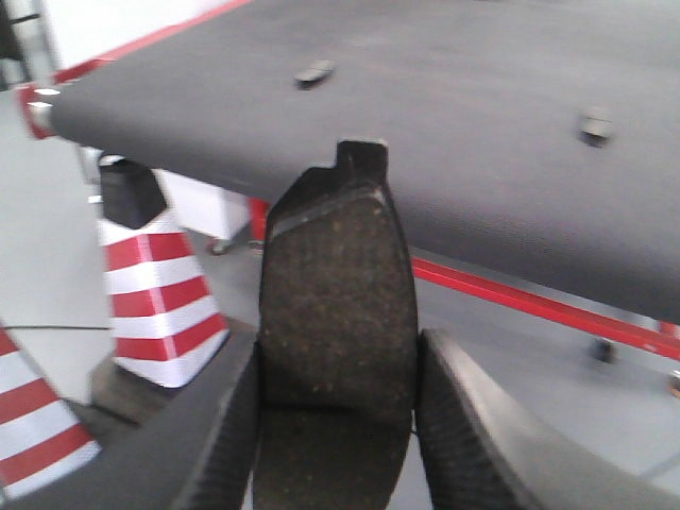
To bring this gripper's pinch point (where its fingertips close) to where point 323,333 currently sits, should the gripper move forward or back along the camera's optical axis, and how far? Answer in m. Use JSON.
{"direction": "back", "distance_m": 0.023}

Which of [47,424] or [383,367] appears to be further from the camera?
[47,424]

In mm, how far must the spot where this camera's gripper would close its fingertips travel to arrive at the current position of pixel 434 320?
1269

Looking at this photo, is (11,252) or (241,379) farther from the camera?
(11,252)

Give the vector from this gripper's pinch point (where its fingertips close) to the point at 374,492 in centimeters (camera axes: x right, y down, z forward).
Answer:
(0.8, 3.1, 0.5)

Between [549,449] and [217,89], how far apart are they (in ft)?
2.927

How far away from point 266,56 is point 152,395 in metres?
0.882

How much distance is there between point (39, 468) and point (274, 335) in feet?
3.678

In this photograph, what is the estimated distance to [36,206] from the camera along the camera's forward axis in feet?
6.697

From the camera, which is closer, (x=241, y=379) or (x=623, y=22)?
(x=241, y=379)

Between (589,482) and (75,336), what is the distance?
66.95 inches

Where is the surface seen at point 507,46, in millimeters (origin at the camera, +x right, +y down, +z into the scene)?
(333, -380, 1048)

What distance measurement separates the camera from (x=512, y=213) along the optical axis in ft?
1.808

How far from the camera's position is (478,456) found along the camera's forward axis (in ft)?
0.225

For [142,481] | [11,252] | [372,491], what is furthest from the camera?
[11,252]

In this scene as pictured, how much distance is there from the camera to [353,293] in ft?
0.307

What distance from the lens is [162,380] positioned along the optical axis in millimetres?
1291

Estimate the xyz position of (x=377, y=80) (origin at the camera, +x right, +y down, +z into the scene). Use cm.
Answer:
(6.6, -27.4, 91.5)

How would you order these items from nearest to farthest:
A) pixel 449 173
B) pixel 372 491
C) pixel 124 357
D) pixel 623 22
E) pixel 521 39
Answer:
pixel 372 491 < pixel 449 173 < pixel 521 39 < pixel 623 22 < pixel 124 357

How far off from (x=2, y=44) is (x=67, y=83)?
2.502 meters

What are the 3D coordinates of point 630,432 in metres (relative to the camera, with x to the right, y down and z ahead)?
(0.599, 0.403, 1.089)

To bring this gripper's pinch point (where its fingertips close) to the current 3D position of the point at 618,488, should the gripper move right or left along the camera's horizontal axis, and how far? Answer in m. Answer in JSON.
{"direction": "right", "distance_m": 0.033}

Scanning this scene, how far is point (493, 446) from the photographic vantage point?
7.3 cm

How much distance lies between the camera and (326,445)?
0.118m

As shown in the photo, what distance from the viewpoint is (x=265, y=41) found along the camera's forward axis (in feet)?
3.467

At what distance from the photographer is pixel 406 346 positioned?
0.280ft

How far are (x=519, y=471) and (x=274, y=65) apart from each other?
3.198ft
